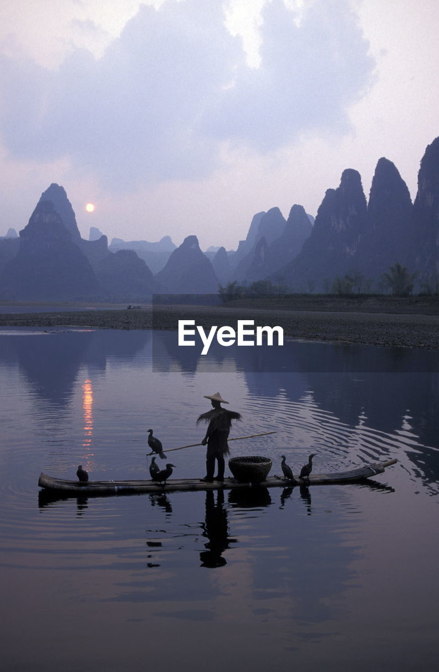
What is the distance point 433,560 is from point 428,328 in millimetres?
42339

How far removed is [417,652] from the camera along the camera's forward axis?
200 inches

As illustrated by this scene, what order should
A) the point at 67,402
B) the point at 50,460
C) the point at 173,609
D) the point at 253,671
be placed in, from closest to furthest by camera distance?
the point at 253,671 → the point at 173,609 → the point at 50,460 → the point at 67,402

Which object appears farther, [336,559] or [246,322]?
[246,322]

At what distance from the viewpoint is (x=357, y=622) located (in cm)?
552

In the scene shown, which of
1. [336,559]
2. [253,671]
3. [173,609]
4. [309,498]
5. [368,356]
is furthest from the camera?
[368,356]

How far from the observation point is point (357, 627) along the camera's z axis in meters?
5.43

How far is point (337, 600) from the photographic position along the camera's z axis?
5.96 metres

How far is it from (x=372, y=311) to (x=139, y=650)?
72.4 metres

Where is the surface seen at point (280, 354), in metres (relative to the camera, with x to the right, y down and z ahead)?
(3.42, 1.04, 31.79)

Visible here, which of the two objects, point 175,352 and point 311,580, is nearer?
point 311,580

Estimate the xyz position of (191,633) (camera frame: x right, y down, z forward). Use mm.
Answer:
(-260, 2771, 5266)

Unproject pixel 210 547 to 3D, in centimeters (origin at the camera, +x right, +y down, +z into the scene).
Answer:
(-11, 270, 722)

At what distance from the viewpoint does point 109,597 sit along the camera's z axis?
19.4 ft

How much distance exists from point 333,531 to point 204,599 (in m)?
2.57

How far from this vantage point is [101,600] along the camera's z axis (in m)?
5.86

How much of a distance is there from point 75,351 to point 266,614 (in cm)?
2839

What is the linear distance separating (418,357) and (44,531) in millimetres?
25382

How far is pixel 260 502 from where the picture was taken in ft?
29.7

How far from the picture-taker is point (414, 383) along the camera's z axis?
69.1 ft

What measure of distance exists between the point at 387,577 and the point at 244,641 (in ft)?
6.95

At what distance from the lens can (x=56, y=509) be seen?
27.7 ft

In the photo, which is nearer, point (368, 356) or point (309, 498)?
point (309, 498)
